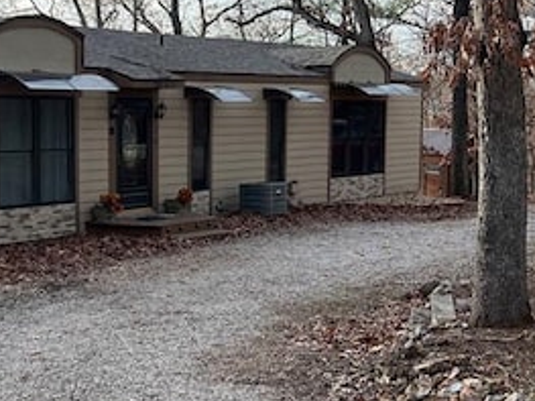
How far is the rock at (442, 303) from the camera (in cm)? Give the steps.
Opposite edges: (440, 286), (444, 326)
Actual span: about 33.7 cm
Span in pixels = sqrt((444 - 440)^2 + (326 - 286)^2) = 40 px
Focal length: about 970 px
Distance from the camera = focal length * actual span / span in pixels = 970 * 33.7 / 40 = 817.2 cm
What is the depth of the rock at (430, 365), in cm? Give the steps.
Opposite edges: (412, 369), (453, 363)
Actual span: about 25.9 cm
Span in pixels = sqrt((453 - 412)^2 + (369 - 363)^2) = 41 px
Distance from the camera = focal length * actual span / span in pixels = 970 * 25.9 / 41 = 612.8 cm
